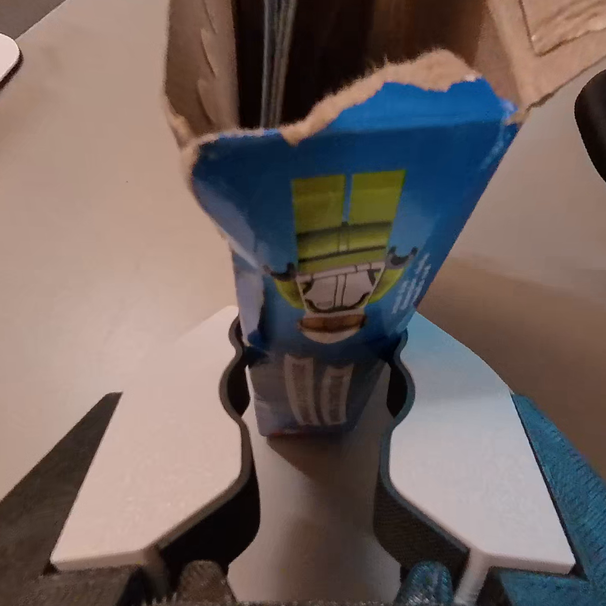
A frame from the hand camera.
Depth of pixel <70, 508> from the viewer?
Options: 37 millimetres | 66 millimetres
66 millimetres
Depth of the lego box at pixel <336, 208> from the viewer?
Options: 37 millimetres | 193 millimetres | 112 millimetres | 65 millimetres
65 millimetres
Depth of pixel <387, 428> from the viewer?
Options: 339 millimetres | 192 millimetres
192 millimetres
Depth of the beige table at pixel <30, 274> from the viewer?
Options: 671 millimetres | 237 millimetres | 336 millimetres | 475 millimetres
237 millimetres
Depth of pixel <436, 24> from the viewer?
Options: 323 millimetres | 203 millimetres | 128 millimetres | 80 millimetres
80 millimetres
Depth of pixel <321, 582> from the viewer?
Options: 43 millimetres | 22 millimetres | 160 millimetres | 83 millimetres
160 millimetres
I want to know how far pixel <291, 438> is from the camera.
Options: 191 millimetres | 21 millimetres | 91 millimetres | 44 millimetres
191 millimetres
